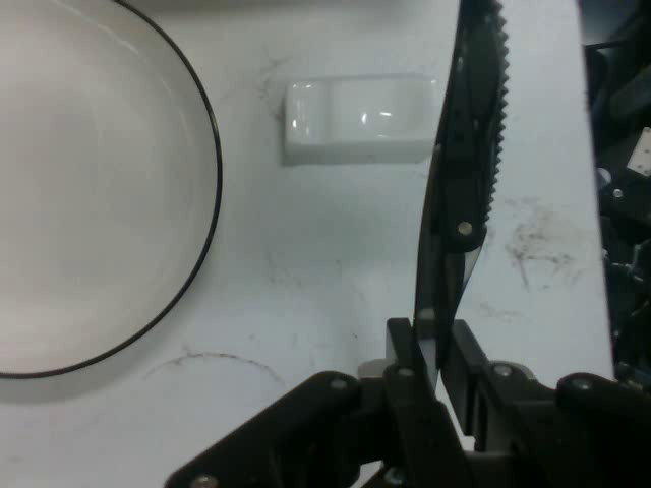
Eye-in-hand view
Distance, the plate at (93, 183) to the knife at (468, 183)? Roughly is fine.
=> 8 inches
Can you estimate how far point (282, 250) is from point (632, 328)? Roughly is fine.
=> 16 inches
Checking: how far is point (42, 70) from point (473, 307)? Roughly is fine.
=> 9 inches
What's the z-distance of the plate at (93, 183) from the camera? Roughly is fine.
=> 11 inches
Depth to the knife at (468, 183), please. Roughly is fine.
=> 6 inches
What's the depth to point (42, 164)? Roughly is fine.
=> 12 inches
